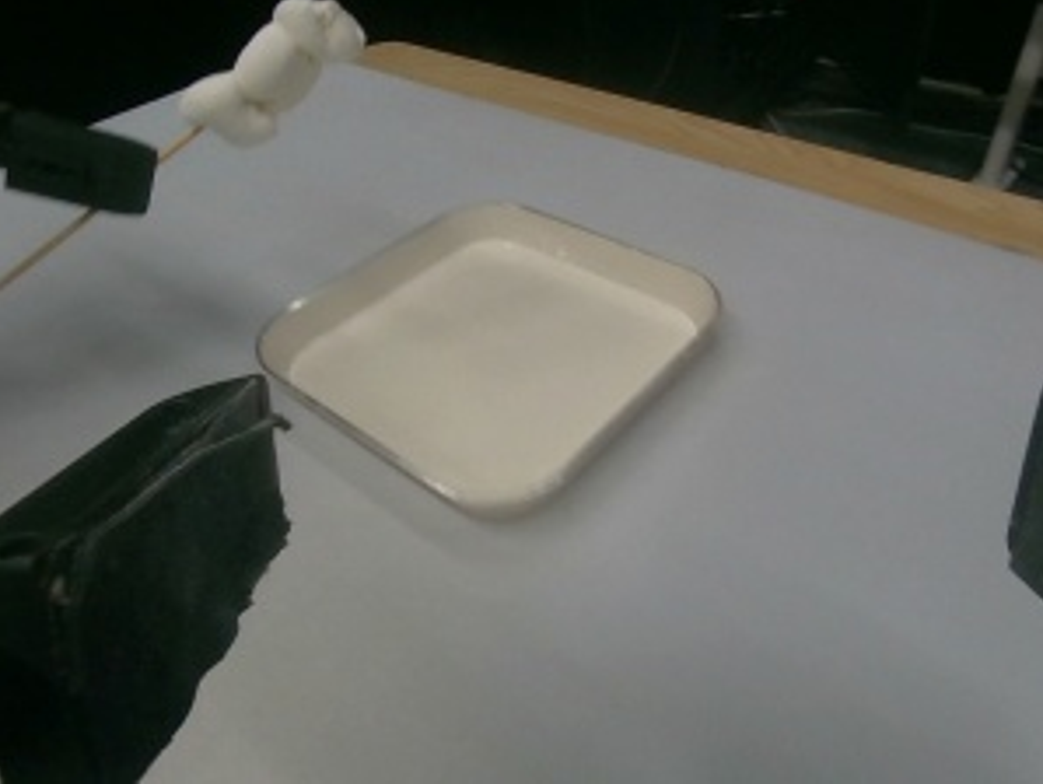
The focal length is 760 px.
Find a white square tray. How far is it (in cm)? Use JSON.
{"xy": [498, 355], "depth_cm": 31.6}
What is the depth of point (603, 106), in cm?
55.6
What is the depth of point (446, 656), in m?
0.219
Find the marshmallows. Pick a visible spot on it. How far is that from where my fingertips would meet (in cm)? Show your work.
Where the fingertips would meet: at (626, 407), depth ~ 11.2 cm
Marshmallows: at (271, 64), depth ~ 24.5 cm
Ahead = object depth - fingertip depth = 24.5 - 11.2 = 13.3 cm
Right of the fingertips ~ -10.4 cm
Down from the fingertips ~ -10.3 cm
Straight-line distance = sqrt(ahead**2 + right**2 + down**2) = sqrt(13.3**2 + (-10.4)**2 + (-10.3)**2) = 19.8 cm
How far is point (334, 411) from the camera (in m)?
0.275
